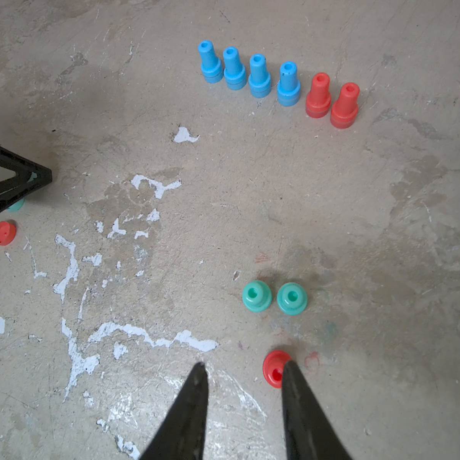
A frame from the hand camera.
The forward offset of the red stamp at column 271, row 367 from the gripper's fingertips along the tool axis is sixty-seven millimetres.
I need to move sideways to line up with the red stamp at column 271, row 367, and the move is twenty-one millimetres to the right.
